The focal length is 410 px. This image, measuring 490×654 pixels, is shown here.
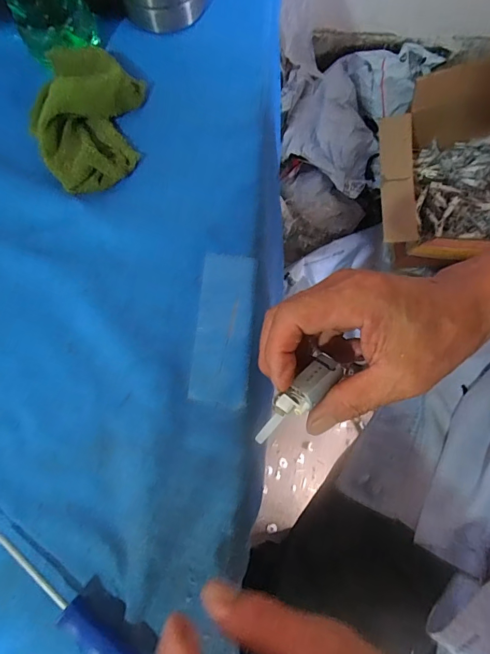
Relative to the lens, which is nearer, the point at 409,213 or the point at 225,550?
the point at 225,550

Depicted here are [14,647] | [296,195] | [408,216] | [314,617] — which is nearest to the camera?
[314,617]

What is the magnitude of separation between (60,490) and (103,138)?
0.273 m

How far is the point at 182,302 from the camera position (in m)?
0.311

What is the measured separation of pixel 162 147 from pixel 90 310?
5.99 inches

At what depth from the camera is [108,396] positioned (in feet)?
0.962

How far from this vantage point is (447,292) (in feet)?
0.784

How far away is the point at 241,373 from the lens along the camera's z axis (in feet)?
0.981

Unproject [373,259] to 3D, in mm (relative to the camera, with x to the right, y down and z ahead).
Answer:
(304, -160, 979)

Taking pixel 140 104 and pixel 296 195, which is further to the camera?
pixel 296 195

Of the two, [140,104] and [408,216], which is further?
[408,216]

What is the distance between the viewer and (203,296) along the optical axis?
31.2 centimetres

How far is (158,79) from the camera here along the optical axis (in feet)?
1.199

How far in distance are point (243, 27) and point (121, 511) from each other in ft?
1.490

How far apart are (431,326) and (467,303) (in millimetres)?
31

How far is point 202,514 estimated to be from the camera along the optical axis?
0.893 ft

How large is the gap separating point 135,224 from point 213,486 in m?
0.205

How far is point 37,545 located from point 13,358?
0.127 meters

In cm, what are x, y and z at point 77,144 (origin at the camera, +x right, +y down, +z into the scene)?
(-13.2, -14.5, 32.7)

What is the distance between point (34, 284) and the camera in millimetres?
312

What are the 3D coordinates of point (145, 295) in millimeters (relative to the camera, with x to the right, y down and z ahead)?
(-75, -24, 311)

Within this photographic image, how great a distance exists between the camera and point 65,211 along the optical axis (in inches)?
12.79

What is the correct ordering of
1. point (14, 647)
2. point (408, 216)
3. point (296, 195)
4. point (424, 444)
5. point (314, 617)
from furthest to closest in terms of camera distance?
point (296, 195) → point (408, 216) → point (424, 444) → point (14, 647) → point (314, 617)
